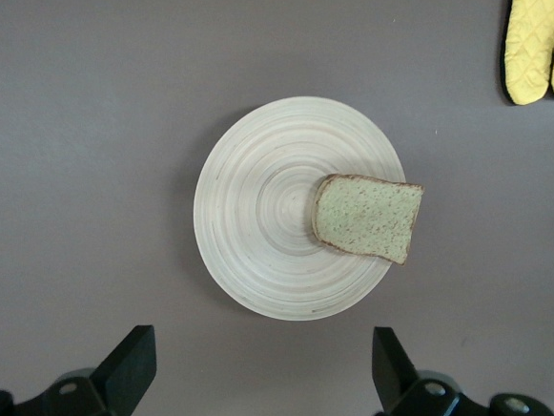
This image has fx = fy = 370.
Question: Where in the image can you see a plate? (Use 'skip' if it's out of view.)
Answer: (265,215)

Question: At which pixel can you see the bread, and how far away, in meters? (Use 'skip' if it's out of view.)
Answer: (368,217), 0.507 m

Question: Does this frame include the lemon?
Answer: nope

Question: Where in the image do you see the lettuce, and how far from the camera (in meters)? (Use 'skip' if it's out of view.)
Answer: skip

